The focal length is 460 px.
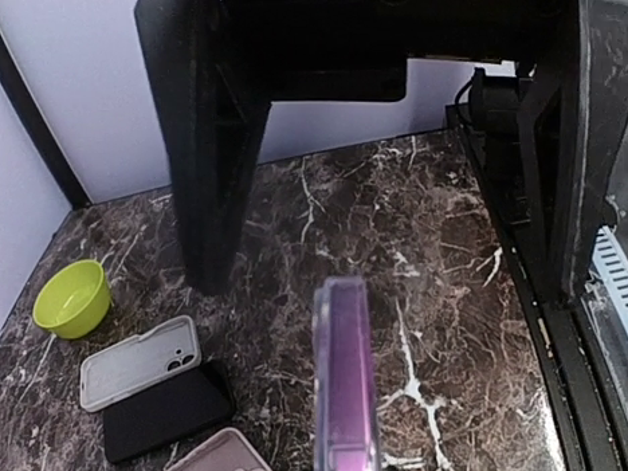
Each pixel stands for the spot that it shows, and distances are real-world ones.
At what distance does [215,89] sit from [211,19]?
0.059 feet

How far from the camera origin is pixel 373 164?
2.101 ft

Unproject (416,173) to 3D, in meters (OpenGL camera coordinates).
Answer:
(0.136, 0.082, -0.597)

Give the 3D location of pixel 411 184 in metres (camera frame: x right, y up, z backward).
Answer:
(0.125, 0.066, -0.584)

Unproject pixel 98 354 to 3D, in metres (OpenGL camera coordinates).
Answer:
(-0.253, -0.138, -0.487)

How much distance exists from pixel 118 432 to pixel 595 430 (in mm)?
430

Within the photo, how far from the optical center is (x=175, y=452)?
14.91 inches

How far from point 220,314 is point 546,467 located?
360mm

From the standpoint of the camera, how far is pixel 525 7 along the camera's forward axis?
98 millimetres

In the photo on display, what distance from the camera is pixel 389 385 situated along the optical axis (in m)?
0.38

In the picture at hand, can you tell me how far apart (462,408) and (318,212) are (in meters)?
0.32

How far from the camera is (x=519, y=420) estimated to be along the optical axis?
1.043 feet

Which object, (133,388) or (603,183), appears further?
(133,388)

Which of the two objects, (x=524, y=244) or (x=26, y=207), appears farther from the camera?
(x=26, y=207)

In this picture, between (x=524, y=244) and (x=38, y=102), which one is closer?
(x=524, y=244)

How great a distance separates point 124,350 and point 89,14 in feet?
1.76

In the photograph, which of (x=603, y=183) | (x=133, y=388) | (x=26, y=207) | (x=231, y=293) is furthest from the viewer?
(x=26, y=207)

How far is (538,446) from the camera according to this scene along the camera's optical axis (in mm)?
297

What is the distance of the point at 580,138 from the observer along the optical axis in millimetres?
88

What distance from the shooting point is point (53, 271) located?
664mm

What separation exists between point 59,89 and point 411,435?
0.79 meters

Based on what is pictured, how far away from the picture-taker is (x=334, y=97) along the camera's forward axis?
15.3 centimetres

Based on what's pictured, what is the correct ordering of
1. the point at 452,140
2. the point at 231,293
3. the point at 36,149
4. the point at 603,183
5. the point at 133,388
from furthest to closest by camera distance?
the point at 36,149 → the point at 452,140 → the point at 231,293 → the point at 133,388 → the point at 603,183
